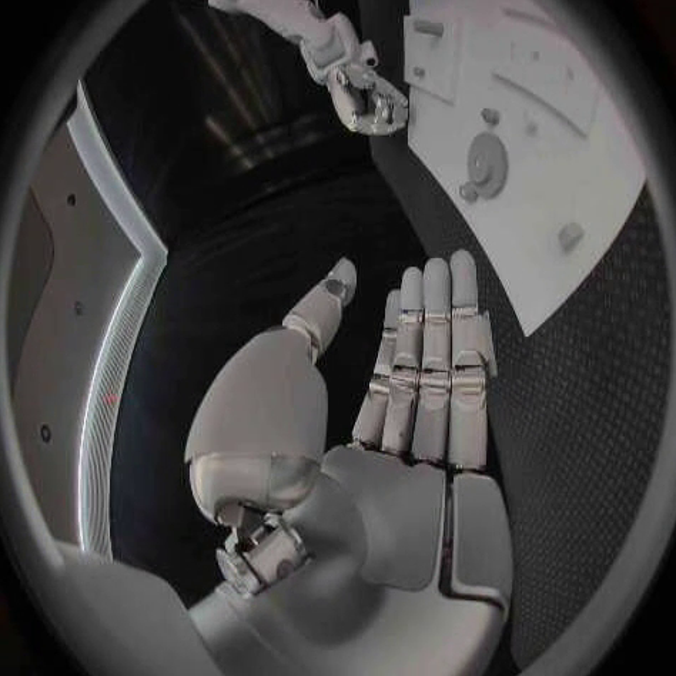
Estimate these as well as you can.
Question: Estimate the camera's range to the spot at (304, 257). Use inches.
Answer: 38.8 in.

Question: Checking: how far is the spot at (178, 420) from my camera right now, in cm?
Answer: 74.5 cm.

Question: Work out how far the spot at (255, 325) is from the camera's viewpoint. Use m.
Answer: 0.864 m.

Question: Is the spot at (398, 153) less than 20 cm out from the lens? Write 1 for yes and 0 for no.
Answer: 0

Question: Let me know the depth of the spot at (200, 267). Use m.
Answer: 1.182 m.

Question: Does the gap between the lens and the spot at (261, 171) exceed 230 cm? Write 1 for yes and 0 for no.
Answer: 0

